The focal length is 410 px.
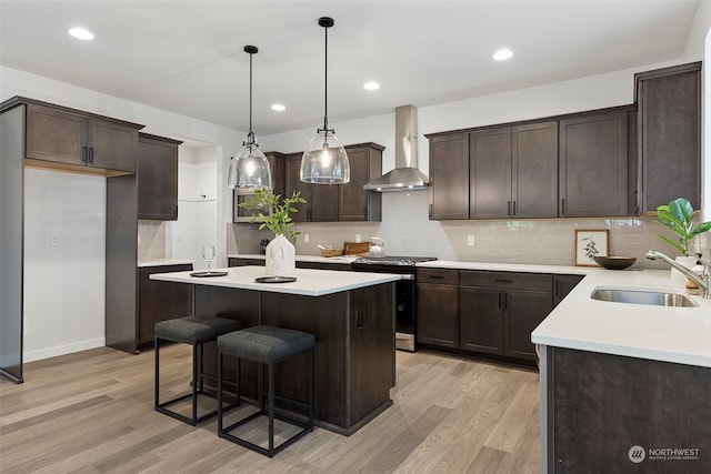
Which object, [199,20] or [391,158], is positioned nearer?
[199,20]

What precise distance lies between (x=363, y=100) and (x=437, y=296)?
2.36 meters

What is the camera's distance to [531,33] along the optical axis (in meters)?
3.16

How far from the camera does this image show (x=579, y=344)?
4.07 ft

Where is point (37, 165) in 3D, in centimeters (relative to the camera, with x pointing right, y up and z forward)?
(-295, 66, 384)

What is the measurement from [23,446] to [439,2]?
372 cm

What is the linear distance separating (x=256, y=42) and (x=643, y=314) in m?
3.16

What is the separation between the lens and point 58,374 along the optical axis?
11.9 feet

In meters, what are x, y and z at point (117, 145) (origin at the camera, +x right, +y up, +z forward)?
(-2.39, 0.91, 4.15)

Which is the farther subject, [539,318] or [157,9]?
[539,318]

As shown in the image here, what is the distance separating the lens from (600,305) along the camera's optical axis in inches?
71.5

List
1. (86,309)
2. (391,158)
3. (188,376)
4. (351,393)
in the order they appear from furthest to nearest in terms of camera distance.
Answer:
(391,158) > (86,309) > (188,376) > (351,393)

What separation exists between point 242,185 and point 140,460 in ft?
6.45

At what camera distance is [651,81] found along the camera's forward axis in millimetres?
2715

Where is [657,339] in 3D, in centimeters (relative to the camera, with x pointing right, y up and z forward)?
(91, -31, 125)

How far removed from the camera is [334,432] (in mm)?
2590

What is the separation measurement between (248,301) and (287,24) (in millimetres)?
2044

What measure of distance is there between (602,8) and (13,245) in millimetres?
4923

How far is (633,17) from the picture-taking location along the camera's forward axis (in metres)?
2.93

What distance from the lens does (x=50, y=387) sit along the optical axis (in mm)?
3318

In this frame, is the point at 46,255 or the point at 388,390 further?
the point at 46,255

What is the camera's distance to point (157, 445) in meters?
2.41

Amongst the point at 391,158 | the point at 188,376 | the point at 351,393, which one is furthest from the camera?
the point at 391,158
